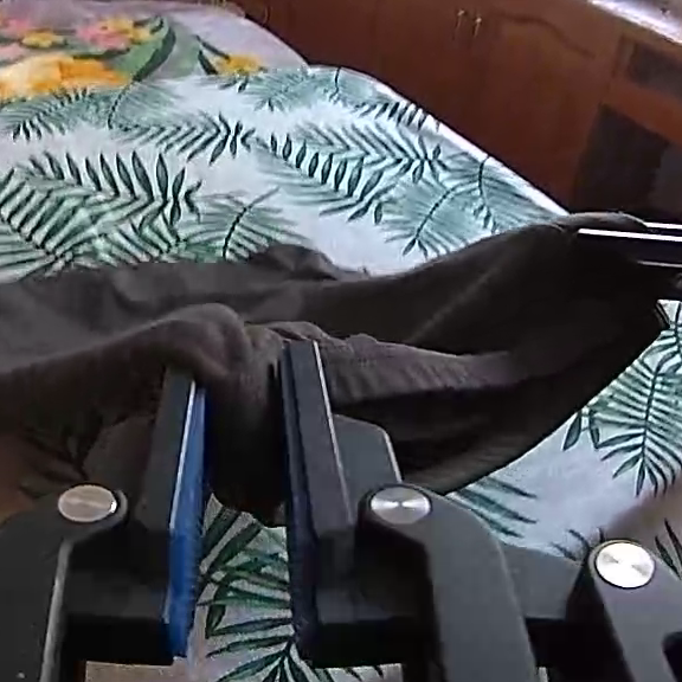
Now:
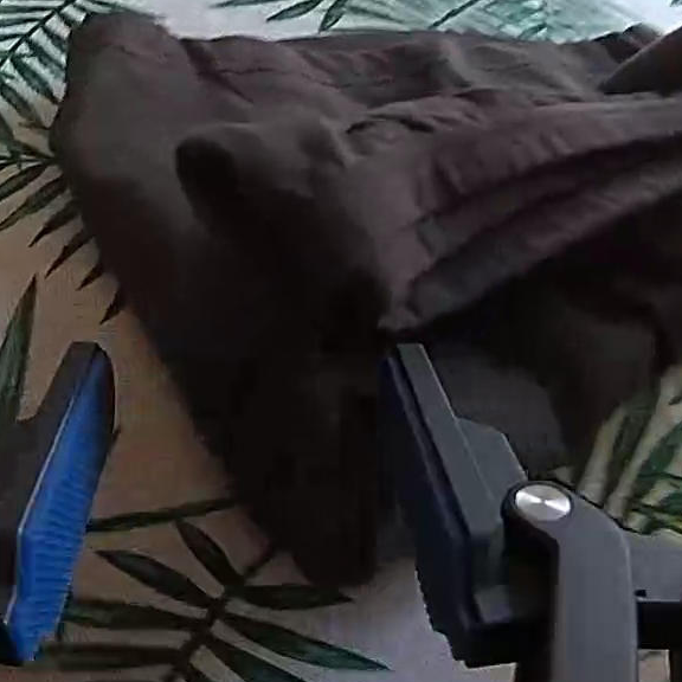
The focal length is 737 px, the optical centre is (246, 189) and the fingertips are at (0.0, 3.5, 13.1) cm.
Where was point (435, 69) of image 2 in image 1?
[104, 292]
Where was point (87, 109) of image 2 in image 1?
out of view
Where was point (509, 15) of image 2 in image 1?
[195, 256]
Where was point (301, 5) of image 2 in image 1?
[43, 265]
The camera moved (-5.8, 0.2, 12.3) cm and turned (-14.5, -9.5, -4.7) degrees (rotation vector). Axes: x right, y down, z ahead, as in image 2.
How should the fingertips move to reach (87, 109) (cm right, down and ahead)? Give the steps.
Match in image 1: out of view, so can't triangulate
Estimated depth: about 17.0 cm
Right of the camera = (x - centre x) * depth / focal length = (87 - 246) * 17.0 / 737 = -3.7 cm
Down from the camera = (y - centre y) * depth / focal length = (109 - 189) * 17.0 / 737 = -1.8 cm
Offset = (right, down, depth) - fingertips = (-3.7, -1.8, 17.0) - (0.0, 3.5, 13.1) = (-3.7, -5.3, 3.9) cm
Would the fingertips close on that exact spot? no
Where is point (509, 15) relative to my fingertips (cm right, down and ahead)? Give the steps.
Match in image 1: (195, 256)
Lens distortion: too large to triangulate
Estimated depth: about 25.2 cm
Right of the camera: about 9.6 cm
Down from the camera: about -6.3 cm
Offset = (right, down, depth) - fingertips = (9.6, -6.3, 25.2) - (0.0, 3.5, 13.1) = (9.6, -9.8, 12.1) cm
Would the fingertips close on that exact spot? no
